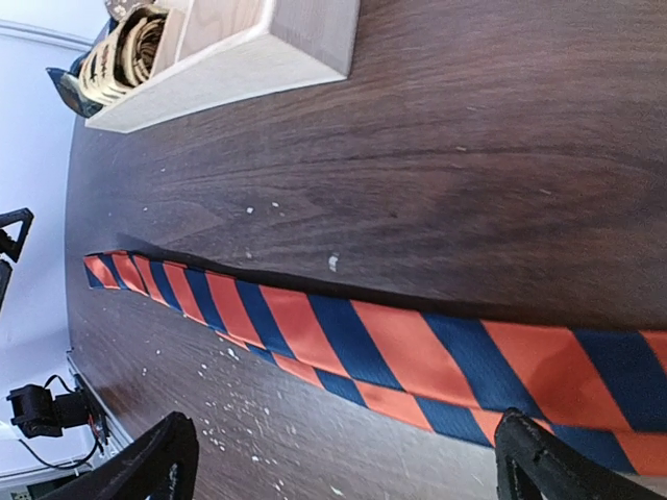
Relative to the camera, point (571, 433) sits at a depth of 9 cm.
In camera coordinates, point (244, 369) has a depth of 20 cm.
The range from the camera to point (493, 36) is 11 cm.
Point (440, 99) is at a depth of 13 cm.
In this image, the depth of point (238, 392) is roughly 21 cm.
